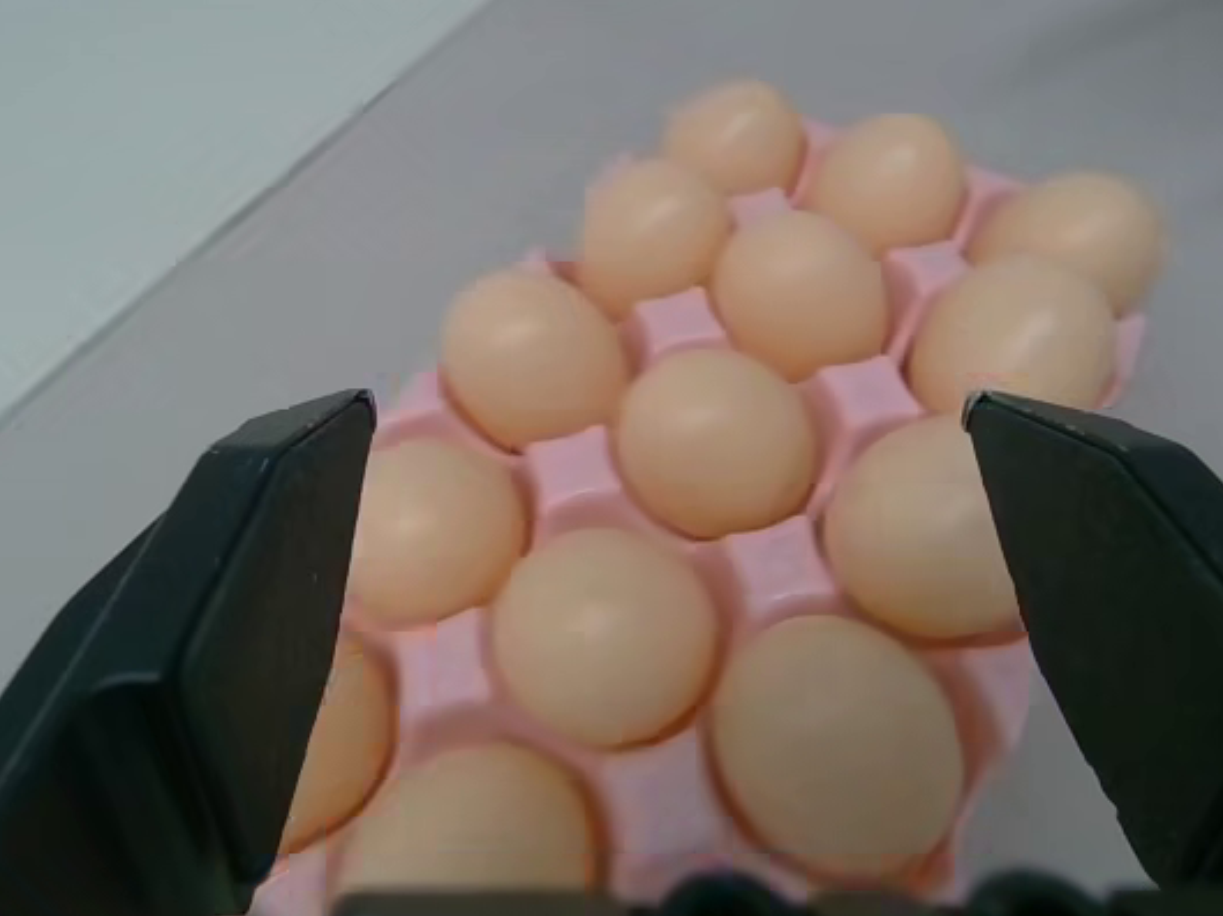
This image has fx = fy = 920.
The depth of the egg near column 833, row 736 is 13.7cm.
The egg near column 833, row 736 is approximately 4.1cm in width.
